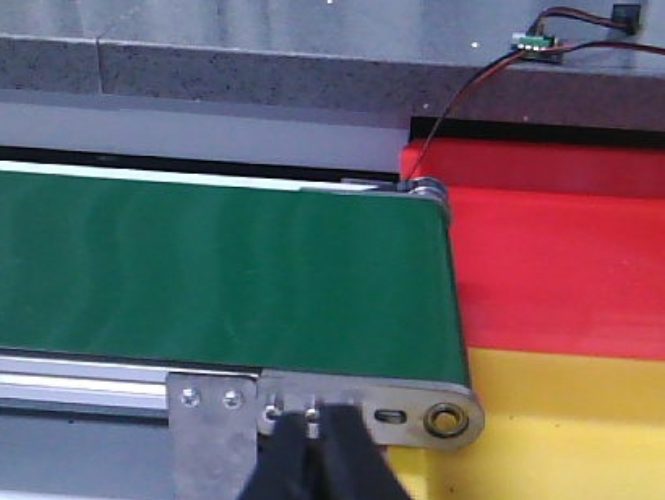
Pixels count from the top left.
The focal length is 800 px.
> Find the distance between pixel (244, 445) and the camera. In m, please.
0.302
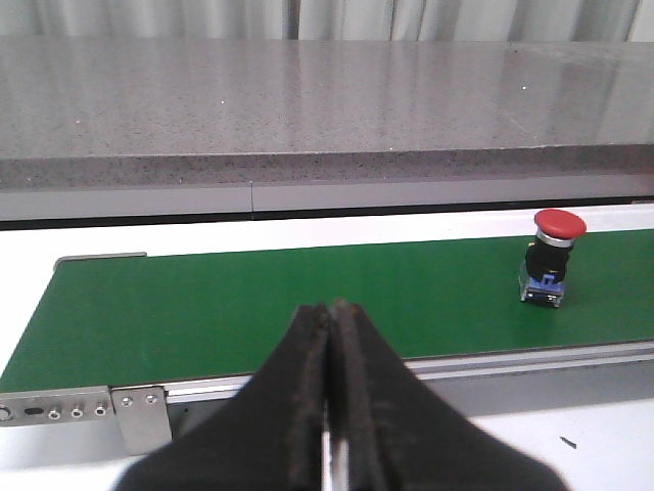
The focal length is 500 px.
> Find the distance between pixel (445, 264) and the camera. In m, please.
0.468
